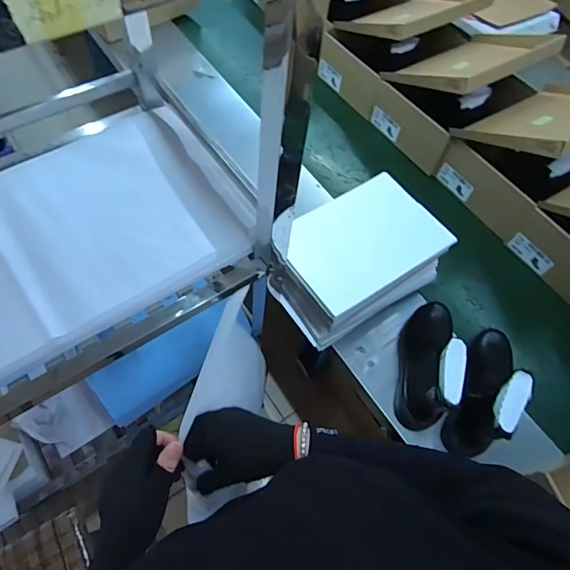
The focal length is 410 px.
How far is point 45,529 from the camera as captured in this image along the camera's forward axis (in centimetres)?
69.7

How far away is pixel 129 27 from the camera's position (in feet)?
2.121

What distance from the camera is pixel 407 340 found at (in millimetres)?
829

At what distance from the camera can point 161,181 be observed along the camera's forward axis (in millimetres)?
677

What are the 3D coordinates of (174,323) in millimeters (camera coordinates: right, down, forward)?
(-171, 59, 616)

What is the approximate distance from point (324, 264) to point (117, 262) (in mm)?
450

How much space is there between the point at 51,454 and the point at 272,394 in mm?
744

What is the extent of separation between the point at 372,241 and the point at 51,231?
0.599m

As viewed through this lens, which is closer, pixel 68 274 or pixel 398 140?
pixel 68 274

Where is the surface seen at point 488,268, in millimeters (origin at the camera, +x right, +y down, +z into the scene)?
(499, -39, 1038)

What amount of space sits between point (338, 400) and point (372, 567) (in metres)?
0.996

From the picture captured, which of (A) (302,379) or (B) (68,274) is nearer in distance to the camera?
(B) (68,274)

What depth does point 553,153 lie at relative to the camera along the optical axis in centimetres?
82.7

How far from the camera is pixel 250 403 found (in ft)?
2.180

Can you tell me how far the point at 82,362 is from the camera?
0.568m

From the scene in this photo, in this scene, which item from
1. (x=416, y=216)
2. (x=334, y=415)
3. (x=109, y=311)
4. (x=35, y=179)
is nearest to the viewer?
(x=109, y=311)

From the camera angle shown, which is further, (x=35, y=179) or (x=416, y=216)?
(x=416, y=216)

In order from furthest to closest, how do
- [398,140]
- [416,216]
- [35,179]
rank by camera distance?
[398,140] → [416,216] → [35,179]

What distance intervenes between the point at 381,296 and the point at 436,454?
0.433 metres

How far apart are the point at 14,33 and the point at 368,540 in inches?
20.70

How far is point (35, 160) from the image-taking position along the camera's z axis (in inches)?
26.98

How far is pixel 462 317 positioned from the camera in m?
0.893

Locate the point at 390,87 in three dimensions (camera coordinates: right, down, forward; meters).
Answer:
(0.273, -0.515, 1.095)
